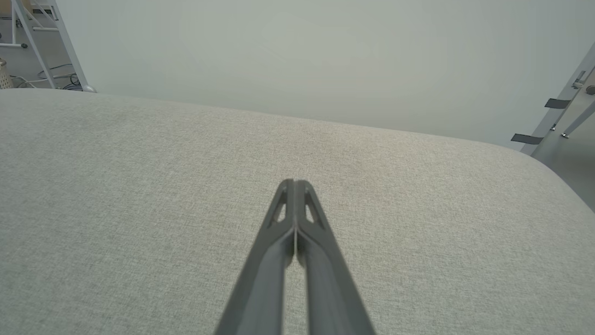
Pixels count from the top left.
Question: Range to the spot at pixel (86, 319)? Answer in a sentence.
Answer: The camera depth at the spot at pixel (86, 319) is 187 mm.

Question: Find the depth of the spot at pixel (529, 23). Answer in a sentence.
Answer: In camera coordinates, the spot at pixel (529, 23) has a depth of 491 mm.

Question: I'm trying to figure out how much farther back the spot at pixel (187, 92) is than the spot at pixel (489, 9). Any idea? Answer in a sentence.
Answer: The front-to-back separation from the spot at pixel (489, 9) back to the spot at pixel (187, 92) is 216 mm.

